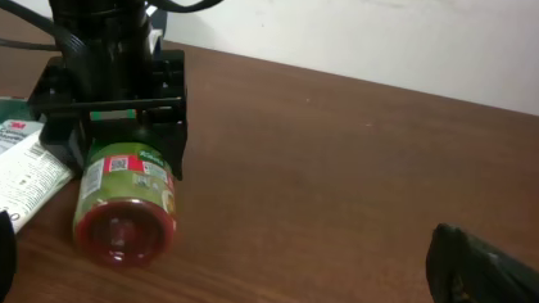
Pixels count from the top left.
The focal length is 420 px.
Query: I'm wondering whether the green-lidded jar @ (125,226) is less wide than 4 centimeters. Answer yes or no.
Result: No
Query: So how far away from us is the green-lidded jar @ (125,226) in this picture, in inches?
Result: ~9.5 inches
